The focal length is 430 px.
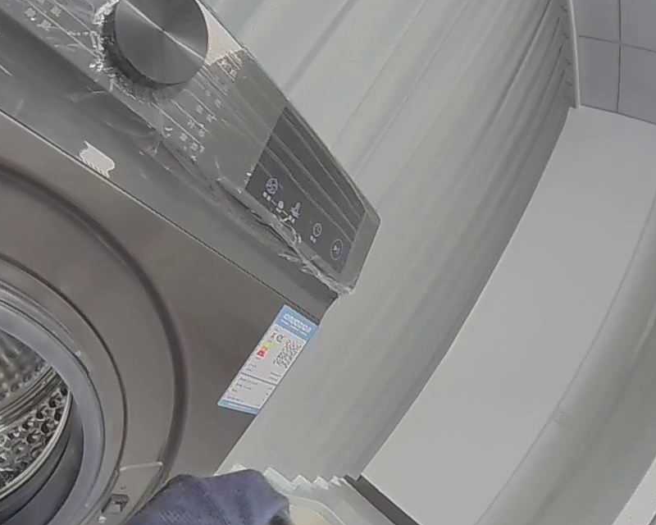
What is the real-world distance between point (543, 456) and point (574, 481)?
0.23 meters

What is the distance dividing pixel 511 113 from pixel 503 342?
1.24 m

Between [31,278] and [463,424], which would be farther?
[463,424]

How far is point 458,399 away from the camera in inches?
93.76

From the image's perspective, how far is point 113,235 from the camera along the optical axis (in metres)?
0.23

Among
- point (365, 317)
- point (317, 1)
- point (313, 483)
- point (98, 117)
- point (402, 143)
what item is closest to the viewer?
point (98, 117)

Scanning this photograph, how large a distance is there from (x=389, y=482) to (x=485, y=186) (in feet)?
5.52

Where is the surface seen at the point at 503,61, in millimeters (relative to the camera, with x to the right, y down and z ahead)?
(802, -878, 1782)

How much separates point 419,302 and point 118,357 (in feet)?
5.85

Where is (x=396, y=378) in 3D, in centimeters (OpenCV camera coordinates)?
(35.6, 57.9, 213.6)

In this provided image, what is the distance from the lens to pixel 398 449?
2.38 meters

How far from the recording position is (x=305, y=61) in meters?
0.99

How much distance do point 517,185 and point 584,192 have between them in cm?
58.6

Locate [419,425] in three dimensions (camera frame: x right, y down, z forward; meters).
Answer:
(0.551, 0.927, 2.391)

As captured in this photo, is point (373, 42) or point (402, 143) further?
point (402, 143)

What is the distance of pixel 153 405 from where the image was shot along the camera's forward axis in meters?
0.31

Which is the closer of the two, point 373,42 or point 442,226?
point 373,42

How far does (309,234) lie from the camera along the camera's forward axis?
35.2 centimetres

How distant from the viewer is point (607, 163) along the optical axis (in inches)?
101.97

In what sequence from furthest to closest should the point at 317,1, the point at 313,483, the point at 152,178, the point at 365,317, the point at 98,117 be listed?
the point at 313,483 > the point at 365,317 > the point at 317,1 > the point at 152,178 > the point at 98,117

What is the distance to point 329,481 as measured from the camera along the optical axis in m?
2.17

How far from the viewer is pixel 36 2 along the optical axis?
150 millimetres

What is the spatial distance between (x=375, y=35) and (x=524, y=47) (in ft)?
3.90
